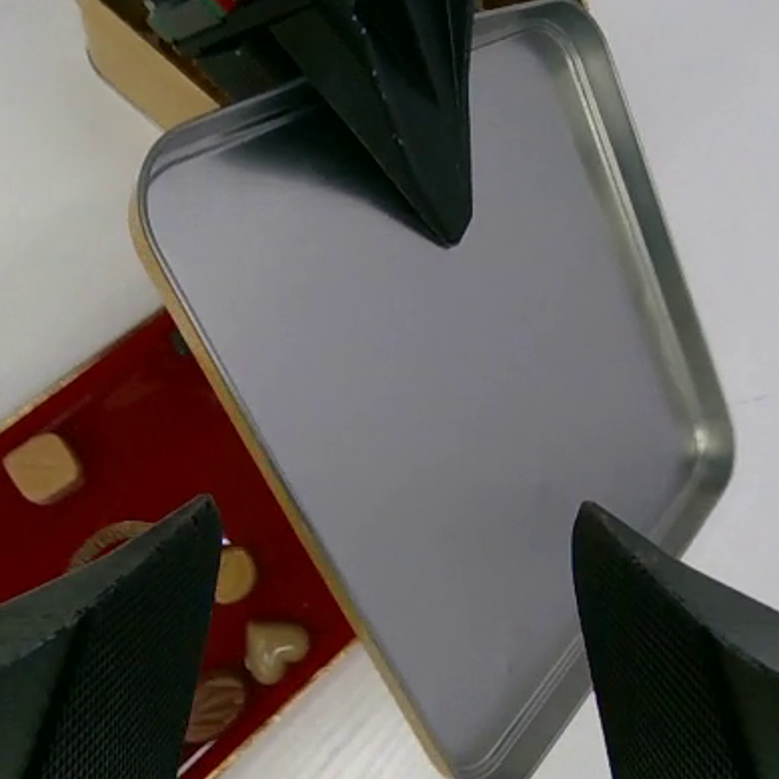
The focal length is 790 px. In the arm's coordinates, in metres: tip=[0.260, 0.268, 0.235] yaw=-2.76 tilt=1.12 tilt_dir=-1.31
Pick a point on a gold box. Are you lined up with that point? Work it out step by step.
Gold box: at (121, 23)
Going straight down, the gripper lands at: (353, 540)
Offset right in the picture ≈ -0.084 m
Offset up in the picture ≈ 0.220 m
Picture right, in the arm's axes = (cos(yaw), sin(yaw)) = (cos(-2.76), sin(-2.76)) = (-0.928, -0.372)
Picture up, in the arm's axes = (-sin(yaw), cos(yaw)) = (0.372, -0.928)
Move = offset right × picture right + offset up × picture up = -0.084 × (-0.928, -0.372) + 0.220 × (0.372, -0.928) = (0.160, -0.173) m
Goal = tip + move = (0.260, 0.268) + (0.160, -0.173) = (0.420, 0.095) m
Distance to move = √(0.160² + (-0.173)²) = 0.236 m
Lined up (within 0.02 m)? 0.236 ≥ 0.02, so no
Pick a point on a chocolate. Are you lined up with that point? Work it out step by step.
Chocolate: at (275, 649)
Going straight down, the gripper lands at: (353, 540)
Offset right in the picture ≈ -0.005 m
Offset up in the picture ≈ -0.032 m
Picture right, in the arm's axes = (cos(yaw), sin(yaw)) = (cos(-2.76), sin(-2.76)) = (-0.928, -0.372)
Picture up, in the arm's axes = (-sin(yaw), cos(yaw)) = (0.372, -0.928)
Move = offset right × picture right + offset up × picture up = -0.005 × (-0.928, -0.372) + (-0.032) × (0.372, -0.928) = (-0.007, 0.032) m
Goal = tip + move = (0.260, 0.268) + (-0.007, 0.032) = (0.253, 0.300) m
Distance to move = √((-0.007)² + 0.032²) = 0.033 m
Lined up (within 0.02 m)? 0.033 ≥ 0.02, so no
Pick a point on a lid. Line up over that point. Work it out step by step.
Lid: at (425, 387)
Going straight down, the gripper lands at: (353, 540)
Offset right in the picture ≈ 0.021 m
Offset up in the picture ≈ 0.043 m
Picture right, in the arm's axes = (cos(yaw), sin(yaw)) = (cos(-2.76), sin(-2.76)) = (-0.928, -0.372)
Picture up, in the arm's axes = (-sin(yaw), cos(yaw)) = (0.372, -0.928)
Move = offset right × picture right + offset up × picture up = 0.021 × (-0.928, -0.372) + 0.043 × (0.372, -0.928) = (-0.003, -0.048) m
Goal = tip + move = (0.260, 0.268) + (-0.003, -0.048) = (0.257, 0.220) m
Distance to move = √((-0.003)² + (-0.048)²) = 0.048 m
Lined up before the move (within 0.02 m)? 0.048 ≥ 0.02, so no
